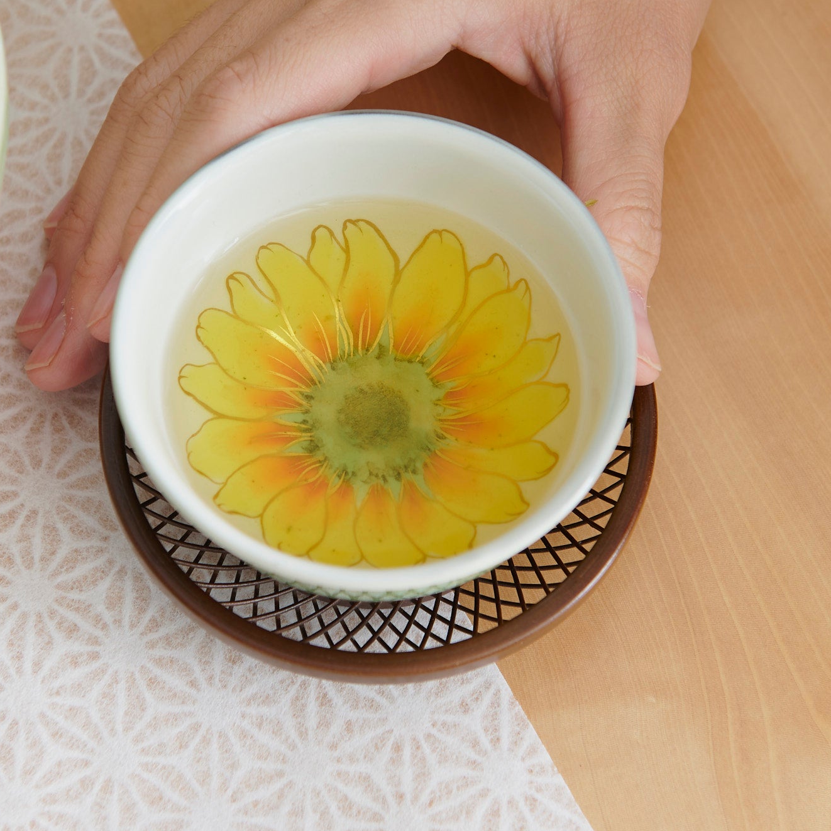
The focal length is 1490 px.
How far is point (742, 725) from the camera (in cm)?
29.6
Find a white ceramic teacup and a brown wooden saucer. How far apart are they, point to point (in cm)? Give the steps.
White ceramic teacup: at (371, 175), depth: about 28.4 cm
Brown wooden saucer: at (381, 623), depth: about 28.6 cm
Offset across the image: about 8.6 cm
Depth offset = 28.6 - 28.4 = 0.2 cm
Distance = sqrt(offset across the image^2 + depth offset^2) = sqrt(8.6^2 + 0.2^2) = 8.6 cm
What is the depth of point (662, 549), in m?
0.308
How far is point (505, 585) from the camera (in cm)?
28.5
